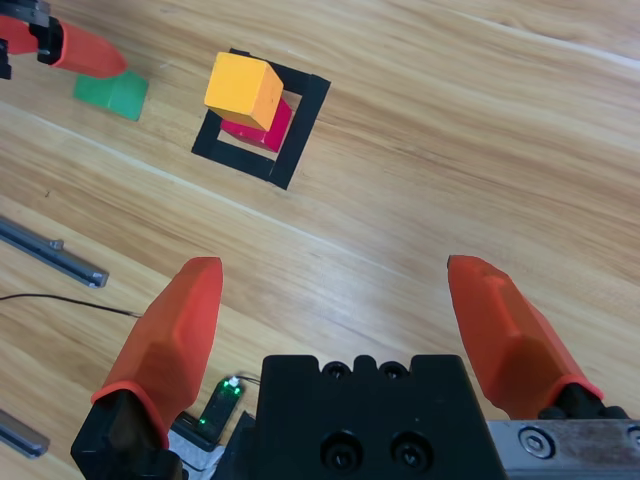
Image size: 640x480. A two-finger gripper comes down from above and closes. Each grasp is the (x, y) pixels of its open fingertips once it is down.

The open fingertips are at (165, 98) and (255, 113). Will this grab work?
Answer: No

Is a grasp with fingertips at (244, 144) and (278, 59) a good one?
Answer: Yes

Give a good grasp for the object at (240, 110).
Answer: [[203, 99], [298, 111]]

